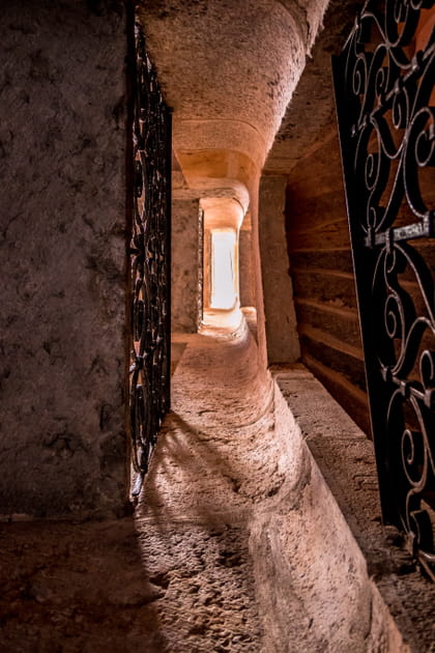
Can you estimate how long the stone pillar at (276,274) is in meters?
Roughly 1.08 meters.
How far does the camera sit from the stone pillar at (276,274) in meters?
It's roughly 3.14 meters from the lens.
